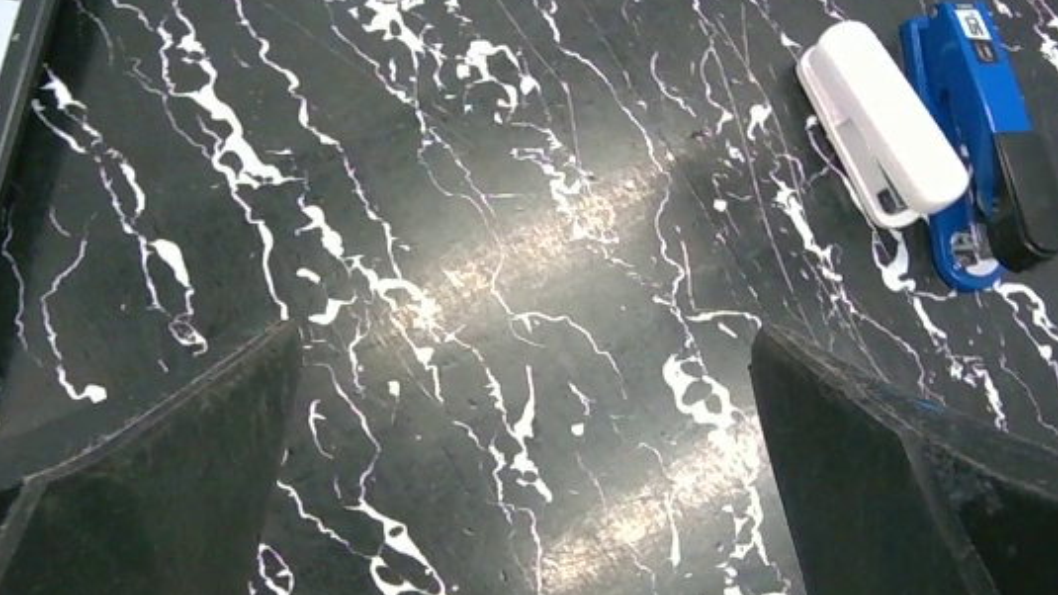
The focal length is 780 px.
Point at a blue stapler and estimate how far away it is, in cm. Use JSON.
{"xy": [1009, 222], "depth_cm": 36.3}
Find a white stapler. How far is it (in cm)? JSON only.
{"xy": [902, 167], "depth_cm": 37.1}
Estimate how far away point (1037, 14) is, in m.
0.447
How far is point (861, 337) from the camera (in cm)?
40.1
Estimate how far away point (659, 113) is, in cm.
41.0
